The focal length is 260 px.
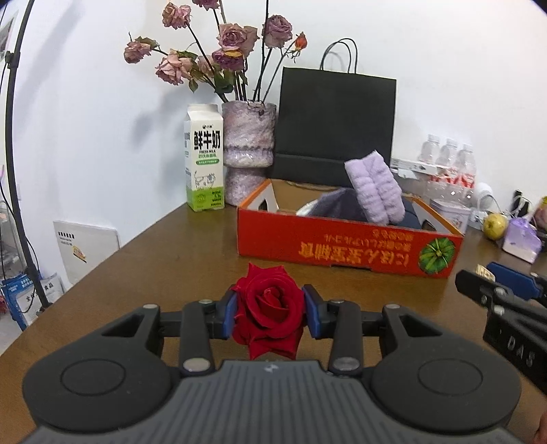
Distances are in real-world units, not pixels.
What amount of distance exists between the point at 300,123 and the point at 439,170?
0.324 meters

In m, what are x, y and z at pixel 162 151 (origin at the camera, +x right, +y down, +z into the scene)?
(-0.325, -0.225, 0.679)

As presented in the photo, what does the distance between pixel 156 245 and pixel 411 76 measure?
2.357 feet

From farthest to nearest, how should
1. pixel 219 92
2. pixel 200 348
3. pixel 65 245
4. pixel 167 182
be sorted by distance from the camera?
pixel 65 245, pixel 167 182, pixel 219 92, pixel 200 348

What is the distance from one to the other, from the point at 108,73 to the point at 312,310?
3.030 ft

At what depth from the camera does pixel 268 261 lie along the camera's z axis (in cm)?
35.4

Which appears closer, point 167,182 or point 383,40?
point 383,40

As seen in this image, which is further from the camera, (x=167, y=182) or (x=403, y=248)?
(x=167, y=182)

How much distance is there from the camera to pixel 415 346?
61mm

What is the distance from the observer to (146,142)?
0.673m

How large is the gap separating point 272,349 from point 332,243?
0.724 ft

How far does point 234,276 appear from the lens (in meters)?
0.314

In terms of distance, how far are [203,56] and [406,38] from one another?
532 mm

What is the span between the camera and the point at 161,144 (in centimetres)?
67.2

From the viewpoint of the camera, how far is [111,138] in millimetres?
679

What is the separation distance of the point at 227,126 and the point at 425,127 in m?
0.516

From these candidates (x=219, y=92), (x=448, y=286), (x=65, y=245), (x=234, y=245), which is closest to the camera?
(x=448, y=286)

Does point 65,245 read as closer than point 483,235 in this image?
No

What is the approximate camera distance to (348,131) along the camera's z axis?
1.632 feet

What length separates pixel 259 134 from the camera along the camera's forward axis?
520 millimetres

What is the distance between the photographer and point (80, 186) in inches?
29.72

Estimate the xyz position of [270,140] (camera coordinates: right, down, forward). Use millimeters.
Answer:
(-4, -194, 540)

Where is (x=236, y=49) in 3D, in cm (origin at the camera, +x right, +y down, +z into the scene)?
(-6.6, -32.6, 37.8)
